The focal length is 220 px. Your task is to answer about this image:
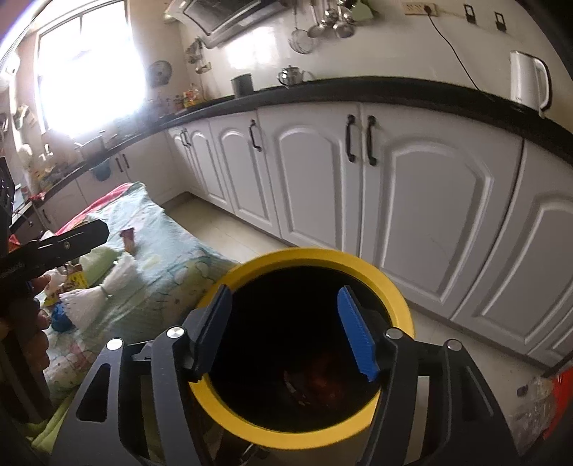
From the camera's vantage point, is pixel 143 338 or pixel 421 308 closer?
pixel 143 338

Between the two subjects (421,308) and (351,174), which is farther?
(421,308)

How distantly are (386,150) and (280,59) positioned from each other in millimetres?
1095

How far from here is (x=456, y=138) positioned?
31.7 cm

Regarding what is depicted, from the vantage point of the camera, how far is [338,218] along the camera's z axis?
714mm

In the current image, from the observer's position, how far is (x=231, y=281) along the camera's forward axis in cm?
31.0

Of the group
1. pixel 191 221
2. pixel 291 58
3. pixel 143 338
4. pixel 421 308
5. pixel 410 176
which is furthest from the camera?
pixel 191 221

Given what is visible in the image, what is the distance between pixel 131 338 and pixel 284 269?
0.810 ft

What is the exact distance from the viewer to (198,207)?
168.3cm

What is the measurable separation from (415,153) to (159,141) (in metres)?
1.782

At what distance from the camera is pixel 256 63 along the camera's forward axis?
1.170 meters

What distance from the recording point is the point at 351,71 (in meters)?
0.839

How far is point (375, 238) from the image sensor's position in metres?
0.638

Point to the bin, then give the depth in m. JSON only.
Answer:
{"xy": [362, 264], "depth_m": 0.292}

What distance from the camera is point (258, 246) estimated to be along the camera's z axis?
1184mm

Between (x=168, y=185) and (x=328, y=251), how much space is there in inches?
69.82

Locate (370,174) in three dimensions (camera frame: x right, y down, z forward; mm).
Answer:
(227, -160, 533)

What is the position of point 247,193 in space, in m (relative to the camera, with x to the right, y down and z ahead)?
(-0.184, -0.205, 1.053)
